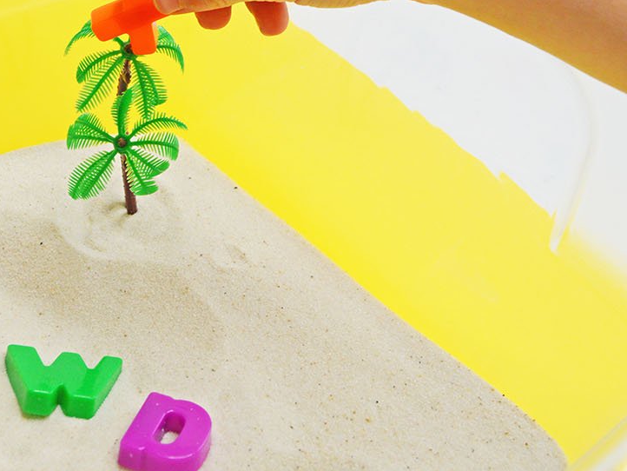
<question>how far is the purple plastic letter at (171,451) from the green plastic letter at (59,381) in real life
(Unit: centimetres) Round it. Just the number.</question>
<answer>4</answer>
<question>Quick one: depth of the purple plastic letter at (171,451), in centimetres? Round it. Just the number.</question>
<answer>47</answer>
